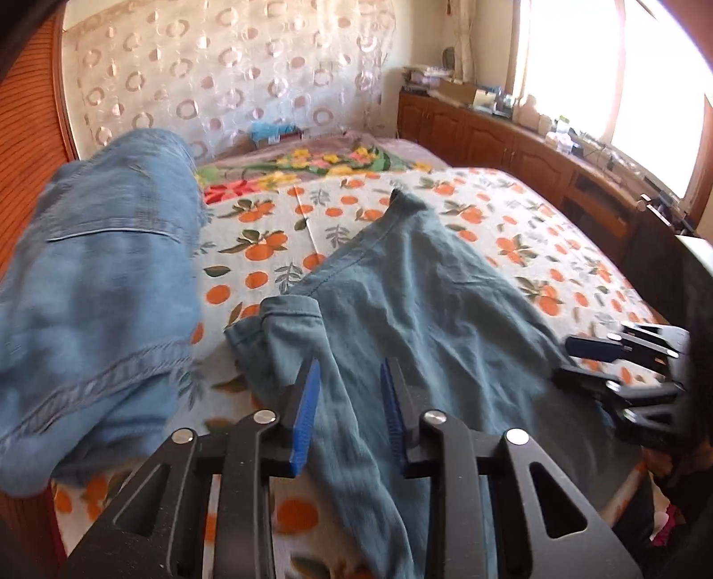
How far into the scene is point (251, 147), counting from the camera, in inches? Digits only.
64.8
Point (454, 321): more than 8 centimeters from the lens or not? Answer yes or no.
Yes
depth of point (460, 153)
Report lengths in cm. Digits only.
152.7
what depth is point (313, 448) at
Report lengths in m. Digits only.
0.126
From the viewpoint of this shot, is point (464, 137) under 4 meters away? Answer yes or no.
Yes
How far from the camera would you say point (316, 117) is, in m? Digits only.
1.670
